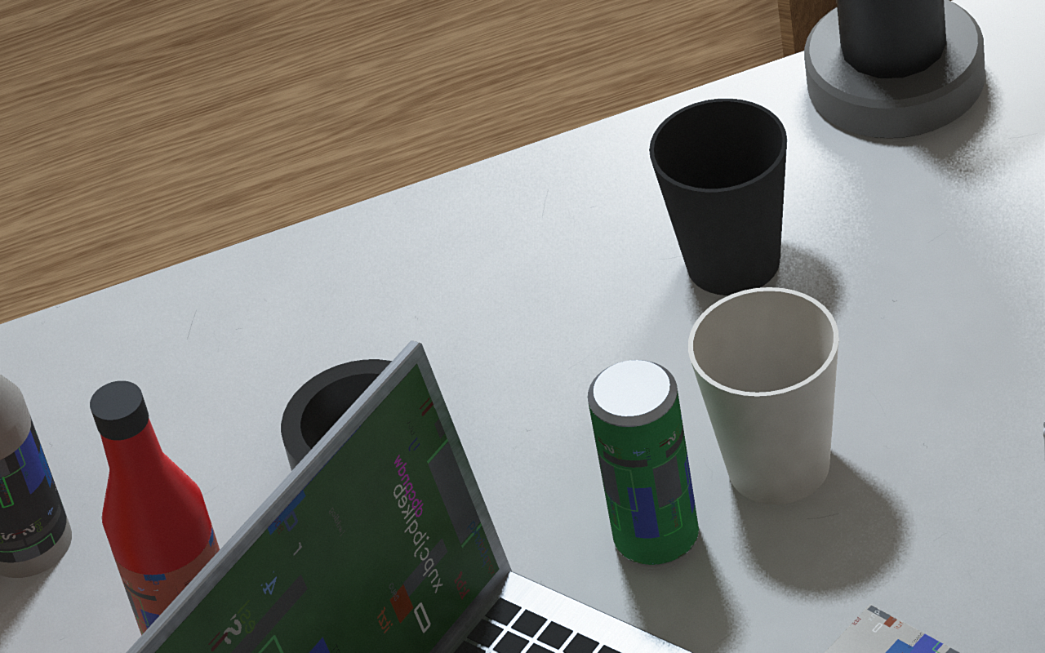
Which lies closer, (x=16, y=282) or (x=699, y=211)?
(x=699, y=211)

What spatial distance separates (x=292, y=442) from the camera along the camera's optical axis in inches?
79.46

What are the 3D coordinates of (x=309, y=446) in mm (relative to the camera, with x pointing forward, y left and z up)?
(2053, 135, -77)

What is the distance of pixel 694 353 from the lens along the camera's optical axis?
6.360ft

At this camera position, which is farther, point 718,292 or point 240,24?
point 240,24

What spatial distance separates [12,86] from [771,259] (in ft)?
5.783

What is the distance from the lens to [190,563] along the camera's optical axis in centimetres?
187.0

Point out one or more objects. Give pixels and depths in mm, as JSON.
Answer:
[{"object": "bottle", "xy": [148, 506], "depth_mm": 1839}, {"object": "can", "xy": [643, 461], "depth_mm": 1898}]

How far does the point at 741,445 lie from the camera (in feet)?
6.396

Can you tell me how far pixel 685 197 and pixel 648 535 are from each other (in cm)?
23.6

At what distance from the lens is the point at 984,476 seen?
198.3cm

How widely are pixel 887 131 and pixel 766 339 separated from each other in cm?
27.4

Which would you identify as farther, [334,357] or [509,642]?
[334,357]

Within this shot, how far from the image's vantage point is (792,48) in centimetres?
332.8

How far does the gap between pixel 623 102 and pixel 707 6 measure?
0.176 m

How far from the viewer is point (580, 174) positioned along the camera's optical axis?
7.304 feet

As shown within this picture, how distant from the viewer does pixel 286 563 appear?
179.9 cm

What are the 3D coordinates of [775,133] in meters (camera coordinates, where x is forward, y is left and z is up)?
(2.085, -0.163, 0.125)
